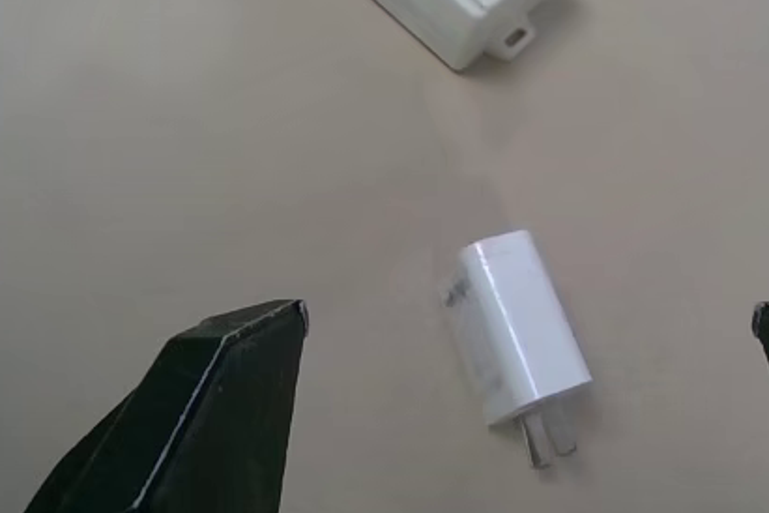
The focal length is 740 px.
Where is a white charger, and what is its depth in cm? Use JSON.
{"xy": [517, 328], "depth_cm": 19.9}
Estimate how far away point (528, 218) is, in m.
0.255
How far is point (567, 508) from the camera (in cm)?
21.2
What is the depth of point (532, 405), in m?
0.201
